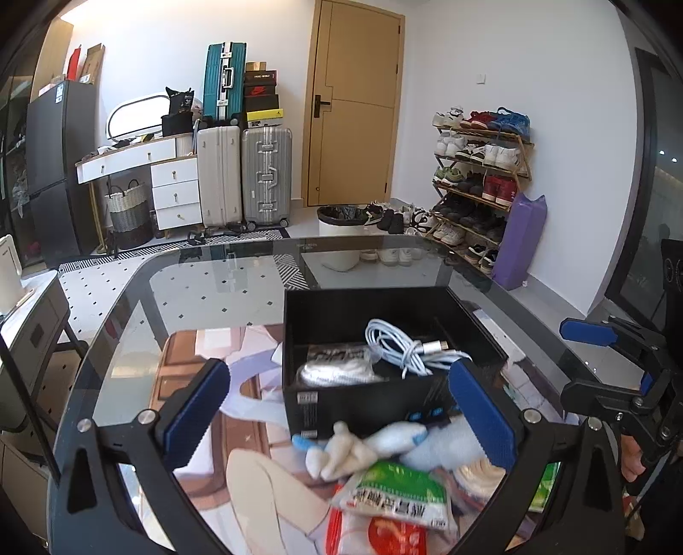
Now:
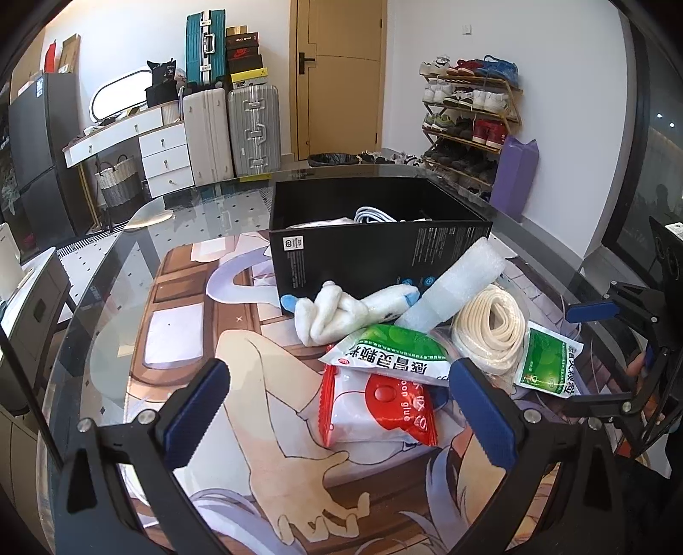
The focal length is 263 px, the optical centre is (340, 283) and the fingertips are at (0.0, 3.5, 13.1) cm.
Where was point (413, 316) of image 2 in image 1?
[418, 456]
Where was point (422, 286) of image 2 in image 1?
[430, 418]
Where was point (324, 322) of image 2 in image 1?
[334, 468]
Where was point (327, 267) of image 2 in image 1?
[338, 403]
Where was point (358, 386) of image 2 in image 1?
[363, 524]
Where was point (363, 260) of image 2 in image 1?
[374, 399]
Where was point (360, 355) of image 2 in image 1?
[366, 499]
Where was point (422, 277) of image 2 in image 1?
[431, 409]
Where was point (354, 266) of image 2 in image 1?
[365, 403]
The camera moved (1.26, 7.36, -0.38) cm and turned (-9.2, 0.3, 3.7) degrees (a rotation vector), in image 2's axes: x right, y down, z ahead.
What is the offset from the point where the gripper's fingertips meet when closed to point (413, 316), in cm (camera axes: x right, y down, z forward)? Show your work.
In image 1: (418, 456)
Lens distortion: too large to triangulate
Depth: about 17.8 cm
Right of the camera: about 5.1 cm
Down from the camera: about 2.3 cm
From the fingertips = (right, down, depth) - fingertips = (5.1, 2.3, 17.8) - (0.0, 3.5, 13.1) = (5.1, -1.2, 4.7) cm
If I closed now, would that point be between the fingertips? no
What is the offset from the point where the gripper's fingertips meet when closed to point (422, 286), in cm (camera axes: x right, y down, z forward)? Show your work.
In image 1: (430, 418)
Lens distortion: too large to triangulate
Depth: about 21.6 cm
Right of the camera: about 7.0 cm
Down from the camera: about 0.2 cm
From the fingertips = (right, down, depth) - fingertips = (7.0, 0.2, 21.6) - (0.0, 3.5, 13.1) = (7.0, -3.3, 8.5) cm
If I closed now, would that point be between the fingertips? no
